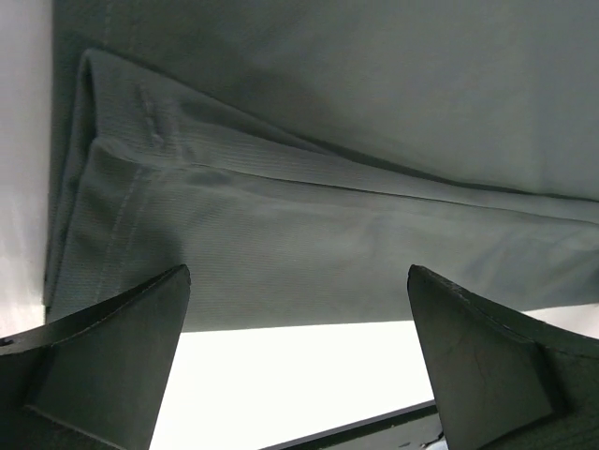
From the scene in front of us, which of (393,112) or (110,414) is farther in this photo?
(393,112)

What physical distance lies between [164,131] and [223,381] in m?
0.168

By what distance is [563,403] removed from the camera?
61 mm

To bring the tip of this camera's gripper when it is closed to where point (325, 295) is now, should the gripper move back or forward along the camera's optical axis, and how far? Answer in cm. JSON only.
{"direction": "forward", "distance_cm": 5.6}

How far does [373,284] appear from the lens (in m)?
0.219

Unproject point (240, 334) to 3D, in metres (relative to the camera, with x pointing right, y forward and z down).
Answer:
(-0.034, 0.202, 0.057)

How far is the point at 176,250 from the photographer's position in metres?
0.148

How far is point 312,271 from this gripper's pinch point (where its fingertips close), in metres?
0.041

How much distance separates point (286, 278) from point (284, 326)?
0.123ft

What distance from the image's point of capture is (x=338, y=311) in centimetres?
21.9

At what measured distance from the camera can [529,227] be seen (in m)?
0.245

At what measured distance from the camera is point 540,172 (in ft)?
0.699

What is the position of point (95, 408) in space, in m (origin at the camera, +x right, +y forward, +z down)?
(-0.046, 0.081, 0.040)

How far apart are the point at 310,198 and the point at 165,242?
0.062 metres

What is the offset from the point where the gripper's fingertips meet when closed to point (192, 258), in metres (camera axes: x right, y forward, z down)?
(-0.044, 0.004, -0.006)

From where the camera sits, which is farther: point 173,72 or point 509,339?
point 173,72

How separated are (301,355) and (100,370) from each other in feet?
0.563

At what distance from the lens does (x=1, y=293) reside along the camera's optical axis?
0.448ft

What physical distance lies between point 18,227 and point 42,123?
4.0cm

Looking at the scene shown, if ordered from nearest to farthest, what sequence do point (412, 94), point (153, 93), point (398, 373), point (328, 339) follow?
1. point (153, 93)
2. point (412, 94)
3. point (328, 339)
4. point (398, 373)

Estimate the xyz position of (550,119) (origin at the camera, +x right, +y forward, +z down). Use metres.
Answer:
(0.128, 0.187, -0.057)

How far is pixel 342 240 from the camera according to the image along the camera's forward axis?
0.185 meters

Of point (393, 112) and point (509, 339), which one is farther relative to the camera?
point (393, 112)

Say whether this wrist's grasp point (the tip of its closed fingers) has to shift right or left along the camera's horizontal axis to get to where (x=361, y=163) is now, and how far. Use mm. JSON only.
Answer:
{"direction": "right", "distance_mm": 28}

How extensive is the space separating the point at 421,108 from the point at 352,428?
331 millimetres

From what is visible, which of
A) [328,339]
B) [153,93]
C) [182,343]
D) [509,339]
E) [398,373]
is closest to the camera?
[509,339]

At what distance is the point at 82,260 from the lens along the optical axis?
0.132 metres
